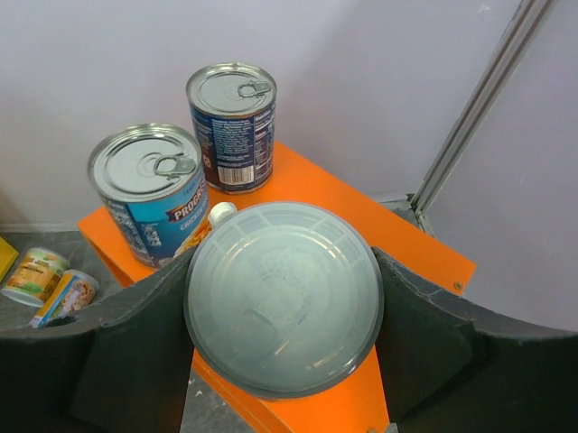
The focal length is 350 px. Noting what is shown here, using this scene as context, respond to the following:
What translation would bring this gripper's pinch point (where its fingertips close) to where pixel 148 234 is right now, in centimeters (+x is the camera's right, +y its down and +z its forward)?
(-11.0, -0.4, 13.2)

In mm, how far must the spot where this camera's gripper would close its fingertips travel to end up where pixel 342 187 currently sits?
280

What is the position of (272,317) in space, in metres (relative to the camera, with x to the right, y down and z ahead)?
(-0.005, 0.032, 0.112)

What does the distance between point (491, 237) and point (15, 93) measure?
0.814 m

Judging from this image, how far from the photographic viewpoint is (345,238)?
123 millimetres

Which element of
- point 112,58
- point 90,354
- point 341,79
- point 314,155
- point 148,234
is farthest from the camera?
point 314,155

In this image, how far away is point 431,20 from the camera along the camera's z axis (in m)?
0.503

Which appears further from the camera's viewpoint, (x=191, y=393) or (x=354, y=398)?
(x=191, y=393)

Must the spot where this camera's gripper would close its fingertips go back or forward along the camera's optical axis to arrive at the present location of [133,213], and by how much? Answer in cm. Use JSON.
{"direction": "forward", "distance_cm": 11.0}

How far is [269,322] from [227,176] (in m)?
0.279

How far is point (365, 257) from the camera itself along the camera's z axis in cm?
12.1

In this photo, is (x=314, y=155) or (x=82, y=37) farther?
(x=314, y=155)

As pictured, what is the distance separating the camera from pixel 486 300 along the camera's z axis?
2.221 feet

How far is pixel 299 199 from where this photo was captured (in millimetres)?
402

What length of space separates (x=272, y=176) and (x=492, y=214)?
1.487ft

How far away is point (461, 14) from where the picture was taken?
504mm

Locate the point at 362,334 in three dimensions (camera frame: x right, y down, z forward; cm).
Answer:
(2.4, 3.7, 11.2)

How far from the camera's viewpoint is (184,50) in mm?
486

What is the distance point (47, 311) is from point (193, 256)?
603mm

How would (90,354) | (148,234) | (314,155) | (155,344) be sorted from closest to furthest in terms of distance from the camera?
(90,354) → (155,344) → (148,234) → (314,155)

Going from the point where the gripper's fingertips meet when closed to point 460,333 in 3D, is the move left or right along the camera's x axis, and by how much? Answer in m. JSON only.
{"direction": "right", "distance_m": 0.035}

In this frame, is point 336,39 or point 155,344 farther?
point 336,39

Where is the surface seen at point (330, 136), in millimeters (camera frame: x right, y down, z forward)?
(79, -151, 660)

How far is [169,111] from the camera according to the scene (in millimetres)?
562

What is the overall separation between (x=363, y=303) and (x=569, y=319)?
1.819 feet

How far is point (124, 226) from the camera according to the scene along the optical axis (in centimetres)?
28.0

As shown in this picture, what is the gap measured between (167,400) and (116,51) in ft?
1.665
